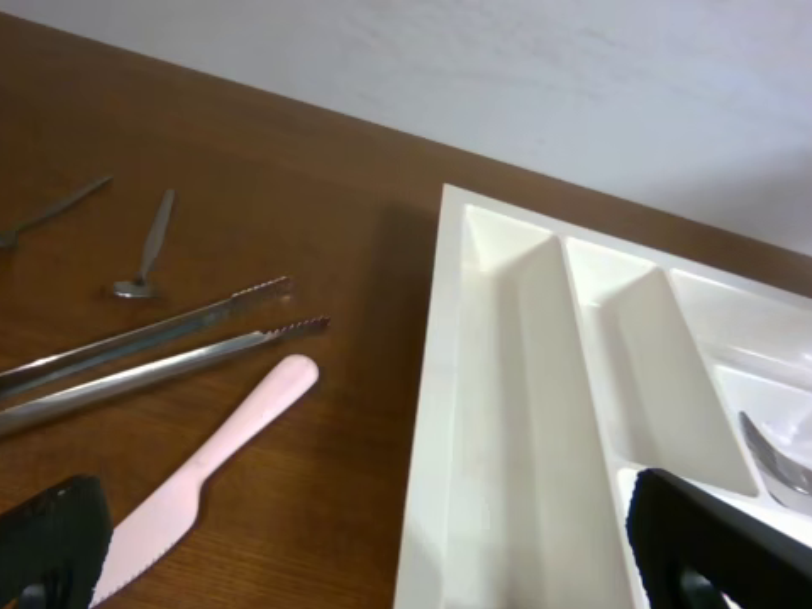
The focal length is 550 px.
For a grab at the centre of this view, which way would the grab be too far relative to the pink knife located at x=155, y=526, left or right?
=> right
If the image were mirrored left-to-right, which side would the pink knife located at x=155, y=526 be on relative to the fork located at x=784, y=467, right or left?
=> right
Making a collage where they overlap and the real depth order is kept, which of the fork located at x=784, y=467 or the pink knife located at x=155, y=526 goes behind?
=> the fork
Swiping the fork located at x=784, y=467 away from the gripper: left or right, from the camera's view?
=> right
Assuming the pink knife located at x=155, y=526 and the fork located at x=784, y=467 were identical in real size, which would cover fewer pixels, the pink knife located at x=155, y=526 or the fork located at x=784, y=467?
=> the fork
